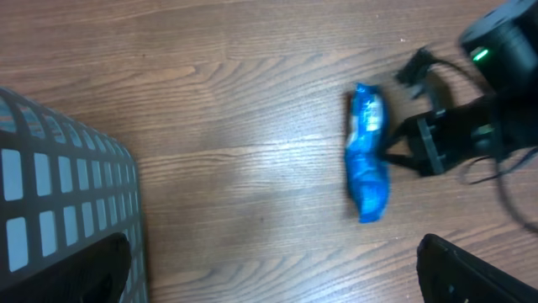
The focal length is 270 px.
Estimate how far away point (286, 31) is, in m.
0.403
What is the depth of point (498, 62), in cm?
21.0
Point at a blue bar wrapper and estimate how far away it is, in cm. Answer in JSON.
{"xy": [368, 182], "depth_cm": 36.3}
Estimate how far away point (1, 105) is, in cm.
15.3
